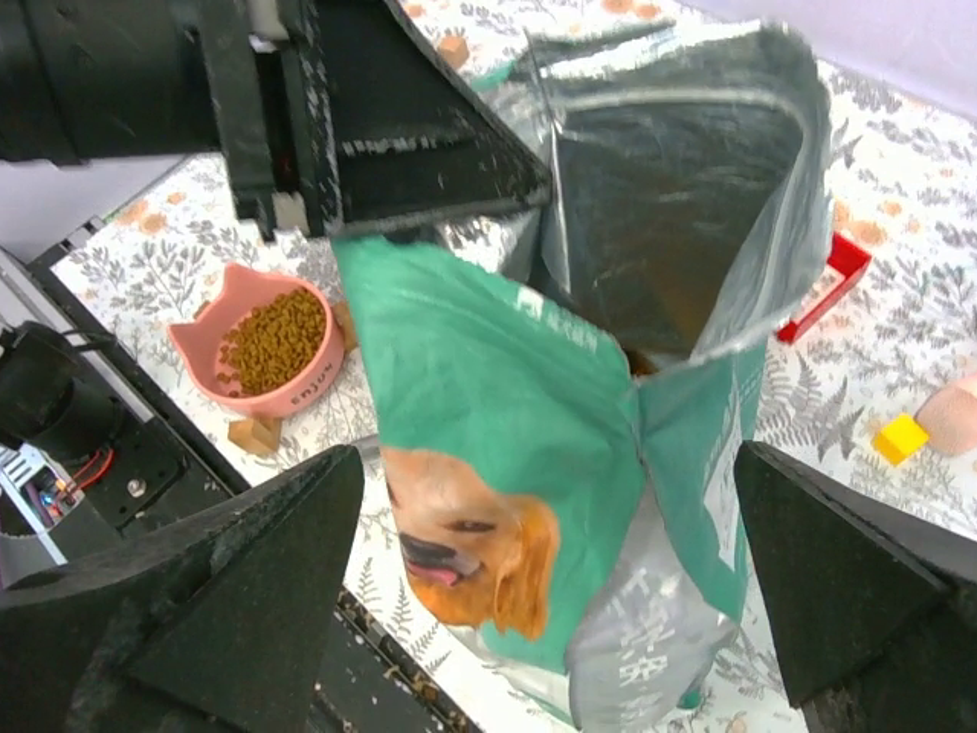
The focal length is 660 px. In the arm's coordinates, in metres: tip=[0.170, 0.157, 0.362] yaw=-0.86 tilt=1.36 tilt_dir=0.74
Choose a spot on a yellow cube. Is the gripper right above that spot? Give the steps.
Yellow cube: at (902, 435)
Going straight down, the gripper lands at: (572, 520)
Offset right in the image ≈ 0.218 m
Offset up in the image ≈ 0.130 m
Image right, in the arm's axes = (cos(yaw), sin(yaw)) = (cos(-0.86), sin(-0.86)) = (0.652, -0.758)
Image up, in the arm's axes = (-sin(yaw), cos(yaw)) = (0.758, 0.652)
Move = offset right × image right + offset up × image up = 0.218 × (0.652, -0.758) + 0.130 × (0.758, 0.652) = (0.241, -0.080) m
Goal = tip + move = (0.170, 0.157) + (0.241, -0.080) = (0.411, 0.077) m
Length of the move = √(0.241² + (-0.080)²) = 0.254 m
Lined up (within 0.02 m)? 0.254 ≥ 0.02, so no
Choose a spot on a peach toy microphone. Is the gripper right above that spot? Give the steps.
Peach toy microphone: at (965, 411)
Going straight down, the gripper lands at: (572, 520)
Offset right in the image ≈ 0.258 m
Offset up in the image ≈ 0.141 m
Image right, in the arm's axes = (cos(yaw), sin(yaw)) = (cos(-0.86), sin(-0.86)) = (0.652, -0.758)
Image up, in the arm's axes = (-sin(yaw), cos(yaw)) = (0.758, 0.652)
Move = offset right × image right + offset up × image up = 0.258 × (0.652, -0.758) + 0.141 × (0.758, 0.652) = (0.275, -0.104) m
Goal = tip + move = (0.170, 0.157) + (0.275, -0.104) = (0.445, 0.053) m
Length of the move = √(0.275² + (-0.104)²) = 0.294 m
Lined up (within 0.02 m)? 0.294 ≥ 0.02, so no
